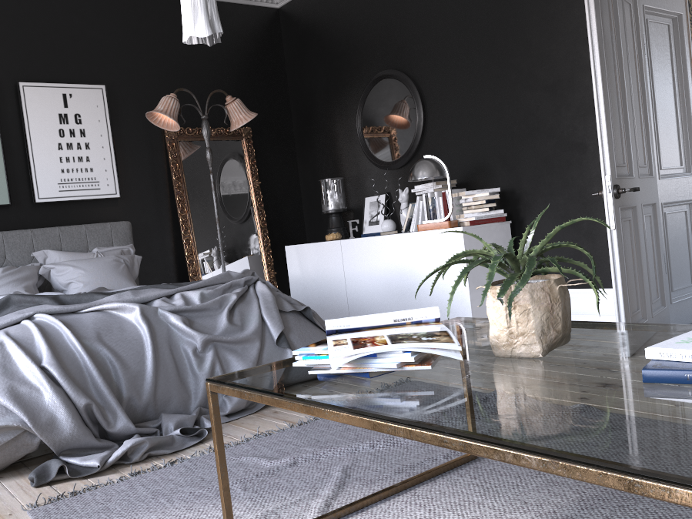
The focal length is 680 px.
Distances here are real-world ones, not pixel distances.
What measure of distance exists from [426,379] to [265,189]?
236 inches

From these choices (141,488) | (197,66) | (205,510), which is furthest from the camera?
(197,66)

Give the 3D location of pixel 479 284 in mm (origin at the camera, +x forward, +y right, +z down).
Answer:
(5153, 1005, 189)

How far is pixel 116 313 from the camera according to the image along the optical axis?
3.84 m

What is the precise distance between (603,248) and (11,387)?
153 inches

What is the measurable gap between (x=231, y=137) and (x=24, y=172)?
2.10m

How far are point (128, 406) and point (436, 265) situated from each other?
2.67 metres

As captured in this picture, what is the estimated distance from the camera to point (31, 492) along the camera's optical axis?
2872mm

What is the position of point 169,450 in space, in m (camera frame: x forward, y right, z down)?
(3.19, -0.83, 0.90)

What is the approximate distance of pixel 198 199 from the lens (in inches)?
270

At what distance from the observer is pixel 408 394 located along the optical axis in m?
1.52

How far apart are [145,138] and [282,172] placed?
1.59 metres

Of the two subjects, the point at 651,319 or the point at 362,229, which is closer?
the point at 651,319

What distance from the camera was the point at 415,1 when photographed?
238 inches

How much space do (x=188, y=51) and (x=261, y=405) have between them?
14.5 feet

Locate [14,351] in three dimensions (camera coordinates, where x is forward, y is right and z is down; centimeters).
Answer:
(334, -165, 46)

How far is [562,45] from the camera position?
499 cm

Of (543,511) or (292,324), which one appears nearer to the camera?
(543,511)

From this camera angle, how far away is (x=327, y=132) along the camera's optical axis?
724 cm

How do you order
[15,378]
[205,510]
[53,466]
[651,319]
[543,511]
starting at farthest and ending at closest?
1. [651,319]
2. [15,378]
3. [53,466]
4. [205,510]
5. [543,511]

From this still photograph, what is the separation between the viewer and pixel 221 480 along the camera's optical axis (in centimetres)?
198

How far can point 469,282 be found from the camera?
16.7ft

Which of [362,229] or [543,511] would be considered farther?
[362,229]
